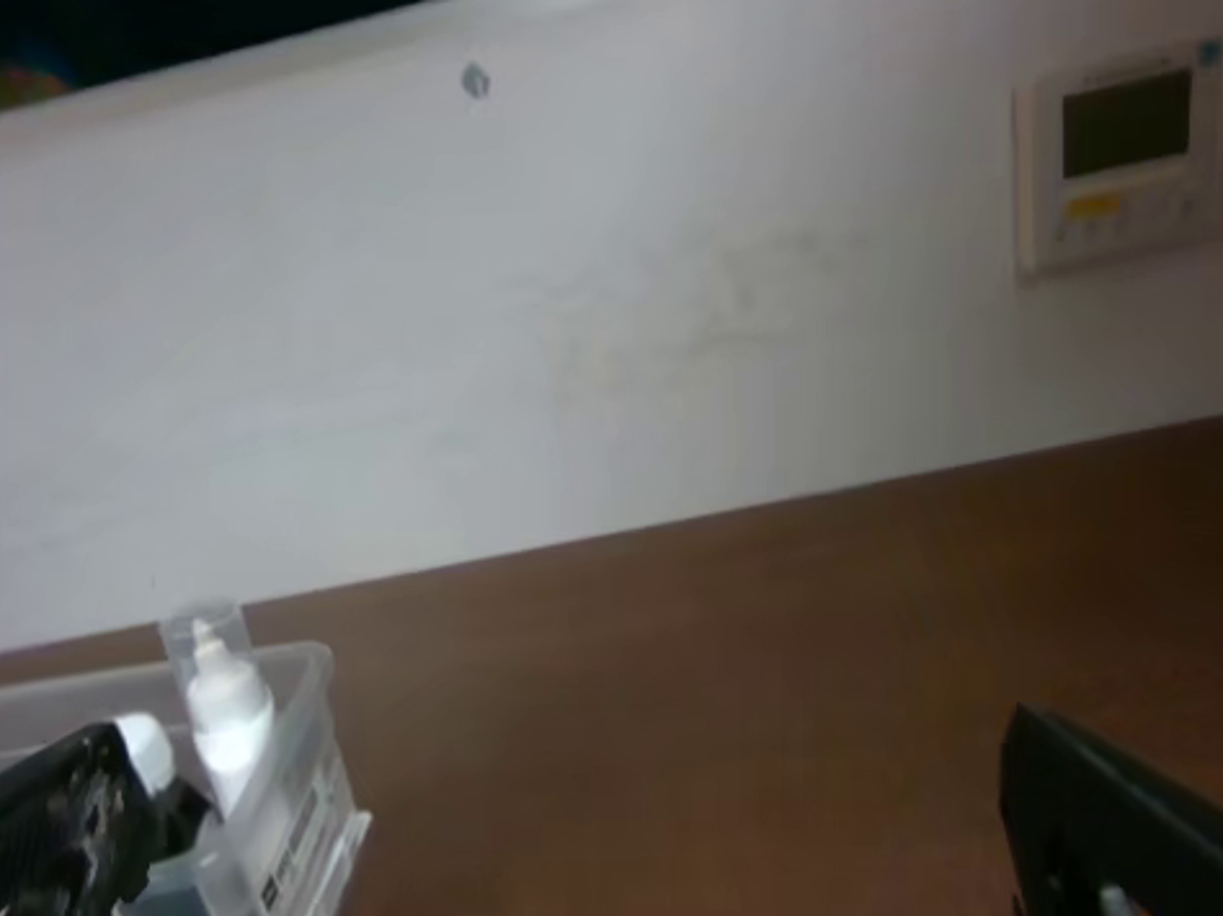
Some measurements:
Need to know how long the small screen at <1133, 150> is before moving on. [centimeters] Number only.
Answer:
7.9
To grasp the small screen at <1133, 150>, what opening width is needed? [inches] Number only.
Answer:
2.1
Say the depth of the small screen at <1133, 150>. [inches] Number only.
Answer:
21.7
